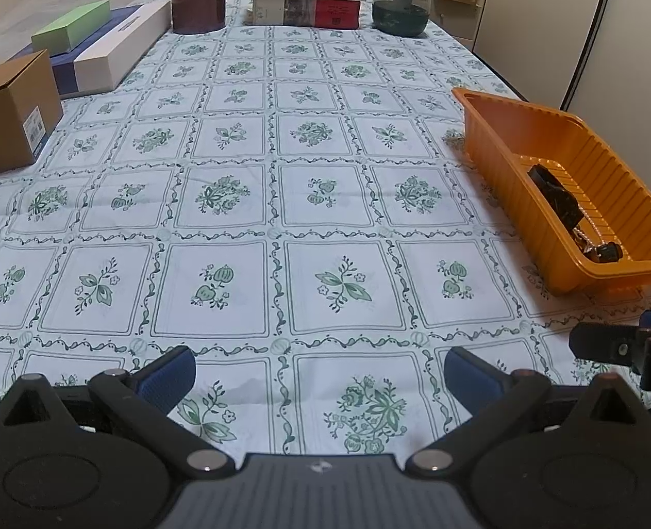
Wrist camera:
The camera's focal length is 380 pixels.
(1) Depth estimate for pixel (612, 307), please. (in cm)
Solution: 27.6 centimeters
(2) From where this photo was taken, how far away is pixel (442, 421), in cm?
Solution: 20.2 centimeters
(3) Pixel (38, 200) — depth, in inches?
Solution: 11.5 inches
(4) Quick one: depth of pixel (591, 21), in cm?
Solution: 100.9 centimeters
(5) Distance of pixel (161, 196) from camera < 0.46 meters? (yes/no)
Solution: Yes
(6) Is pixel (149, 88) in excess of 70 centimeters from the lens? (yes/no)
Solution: No
